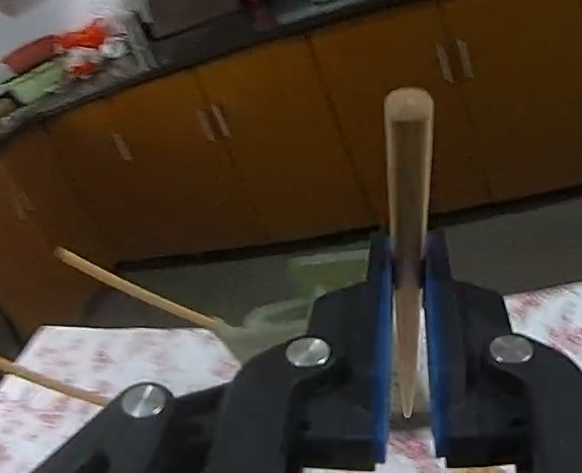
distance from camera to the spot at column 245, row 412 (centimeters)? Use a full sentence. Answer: The z-distance from the camera to the spot at column 245, row 412 is 7.5 centimeters.
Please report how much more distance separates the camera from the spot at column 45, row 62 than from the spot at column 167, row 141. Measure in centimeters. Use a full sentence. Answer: The front-to-back separation from the spot at column 167, row 141 back to the spot at column 45, row 62 is 39.9 centimeters.
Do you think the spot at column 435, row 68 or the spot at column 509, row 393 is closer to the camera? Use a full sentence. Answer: Of the spot at column 435, row 68 and the spot at column 509, row 393, the one in front from the camera's view is the spot at column 509, row 393.
